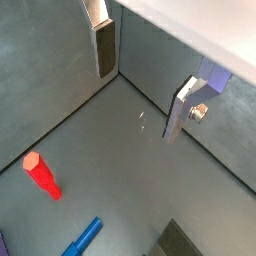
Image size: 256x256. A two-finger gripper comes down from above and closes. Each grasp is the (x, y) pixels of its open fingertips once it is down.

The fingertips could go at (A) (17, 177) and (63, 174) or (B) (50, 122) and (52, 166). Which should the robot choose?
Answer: A

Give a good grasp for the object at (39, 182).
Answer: [[27, 188], [53, 159]]

